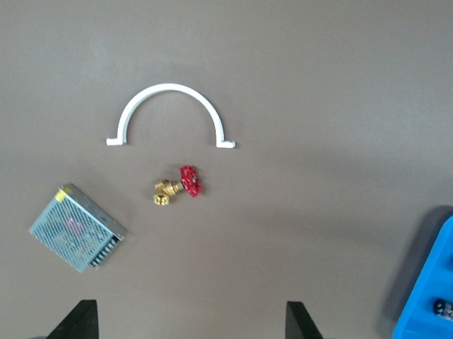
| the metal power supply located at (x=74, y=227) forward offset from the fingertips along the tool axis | 0.361 metres |
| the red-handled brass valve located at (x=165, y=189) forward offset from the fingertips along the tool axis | 0.344 metres |
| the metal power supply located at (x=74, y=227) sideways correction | 0.217 metres left |
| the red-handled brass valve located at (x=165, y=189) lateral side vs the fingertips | left |
